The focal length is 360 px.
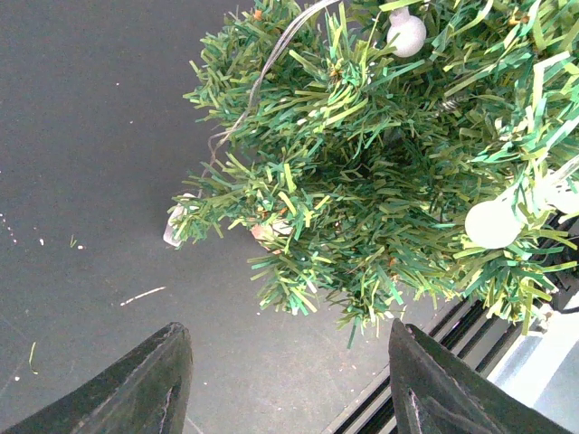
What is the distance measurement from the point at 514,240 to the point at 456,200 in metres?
0.045

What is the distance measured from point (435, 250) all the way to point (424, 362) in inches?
3.35

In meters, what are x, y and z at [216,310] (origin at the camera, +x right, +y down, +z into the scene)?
(-0.075, 0.092, 0.358)

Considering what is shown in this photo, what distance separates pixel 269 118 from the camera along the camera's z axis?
7.64 inches

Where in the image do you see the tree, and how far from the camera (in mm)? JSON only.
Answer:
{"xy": [380, 163], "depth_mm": 192}

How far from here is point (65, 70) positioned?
36.8cm

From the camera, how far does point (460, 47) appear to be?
0.106 meters

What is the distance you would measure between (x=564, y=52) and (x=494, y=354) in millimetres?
468

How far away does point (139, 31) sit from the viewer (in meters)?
0.407

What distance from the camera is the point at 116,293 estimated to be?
33.1 cm

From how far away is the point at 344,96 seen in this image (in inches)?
4.69

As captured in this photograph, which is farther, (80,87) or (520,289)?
(80,87)

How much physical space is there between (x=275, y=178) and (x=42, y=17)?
1.272 ft

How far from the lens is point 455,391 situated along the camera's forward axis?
0.059 meters

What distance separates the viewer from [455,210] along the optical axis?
16.1cm

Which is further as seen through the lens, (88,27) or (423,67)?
(88,27)

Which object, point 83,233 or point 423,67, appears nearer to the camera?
point 423,67

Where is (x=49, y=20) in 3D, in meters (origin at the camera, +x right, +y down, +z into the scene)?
(-0.258, -0.213, 0.376)
